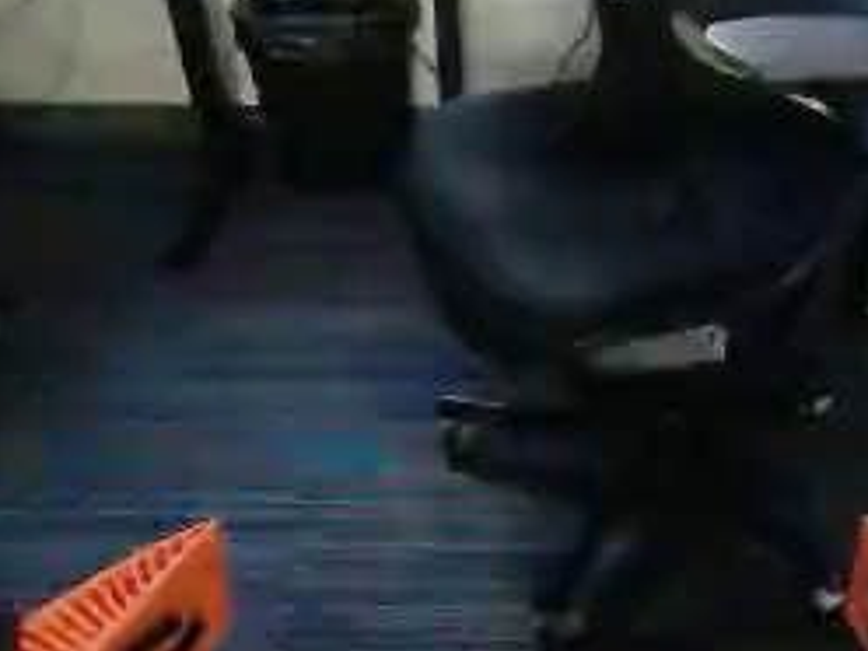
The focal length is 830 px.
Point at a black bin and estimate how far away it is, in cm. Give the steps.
Location: (323, 40)
Edges: (257, 84), (407, 84)
Size in pixels = 407 - 257 = 150 px
Actual size: about 31.9 cm
Distance = focal length * actual size / size in pixels = 830 * 31.9 / 150 = 176.5 cm
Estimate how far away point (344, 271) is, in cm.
167.9
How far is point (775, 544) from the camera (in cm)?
112.5
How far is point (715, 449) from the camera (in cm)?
121.4
